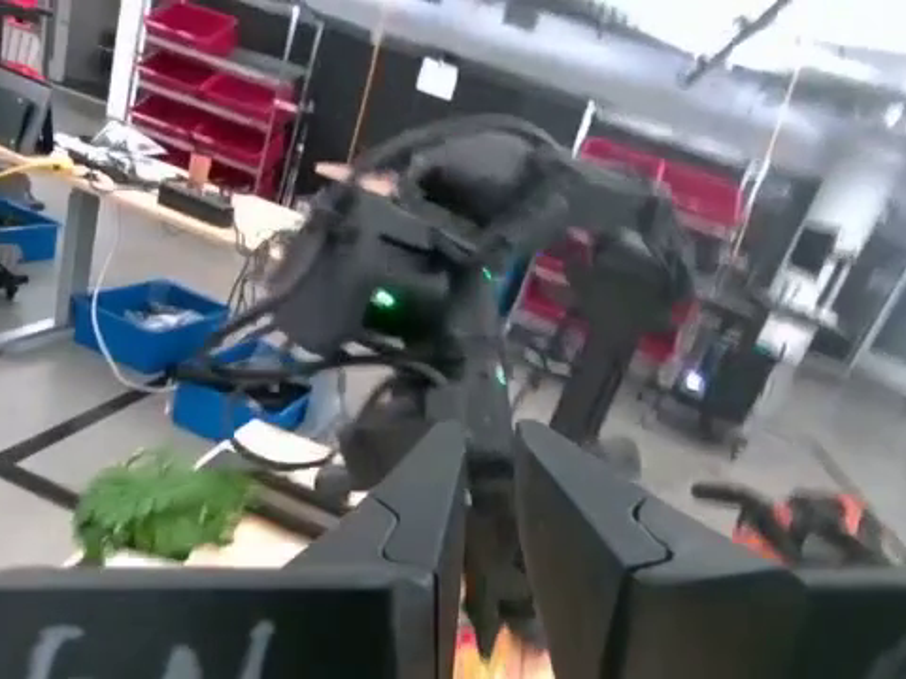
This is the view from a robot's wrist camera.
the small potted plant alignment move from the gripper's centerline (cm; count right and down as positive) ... (-22.5, +22.8)
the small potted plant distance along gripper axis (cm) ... 30.7
